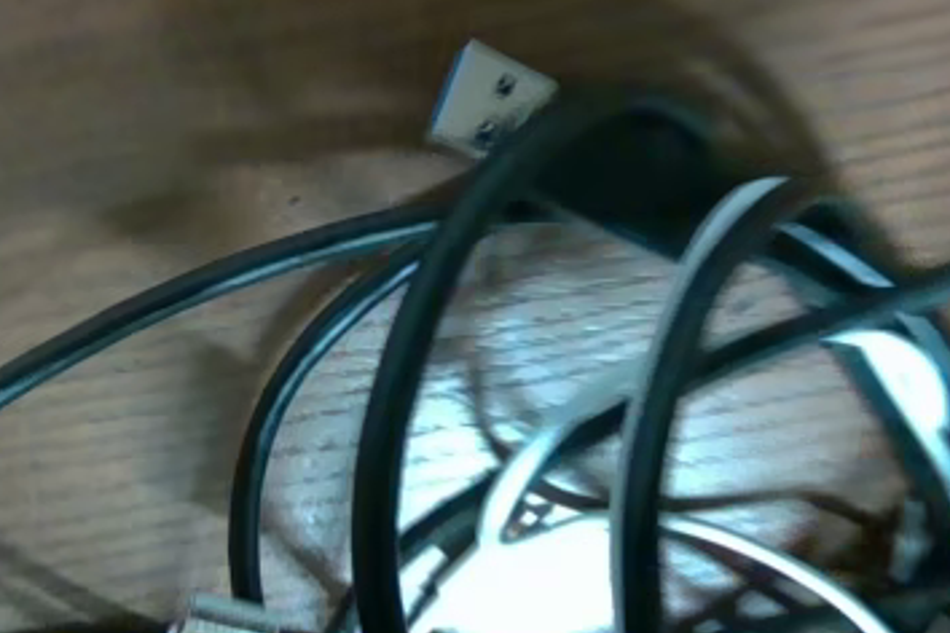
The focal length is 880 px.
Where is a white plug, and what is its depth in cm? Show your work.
Location: (495, 89)
Opposite edges: (446, 86), (520, 123)
Span in the image = √((520 − 446)² + (123 − 86)²) = 83 px
True span ≈ 1.0 cm
Distance from the camera = focal length × true span / span in the image = 880 × 1.0 / 83 = 10.6 cm
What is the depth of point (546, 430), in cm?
14.3
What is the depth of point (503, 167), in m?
0.107
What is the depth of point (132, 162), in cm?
12.6
